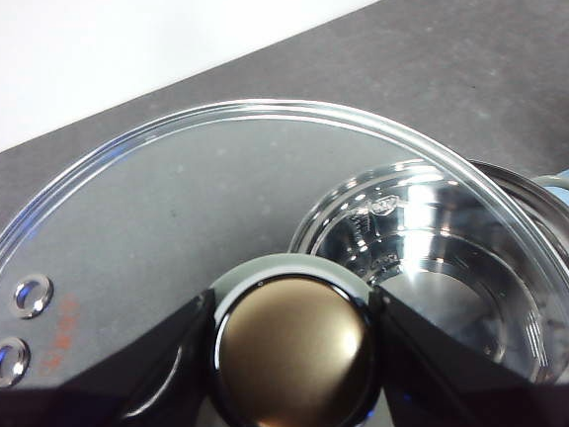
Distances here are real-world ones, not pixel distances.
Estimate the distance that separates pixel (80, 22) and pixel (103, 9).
Looks like 1.5 in.

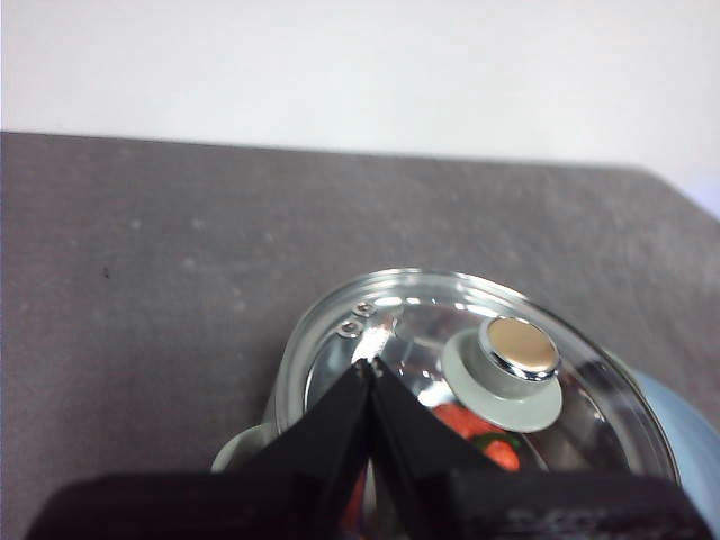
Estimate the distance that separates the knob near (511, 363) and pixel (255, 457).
Looks like 7.8 in.

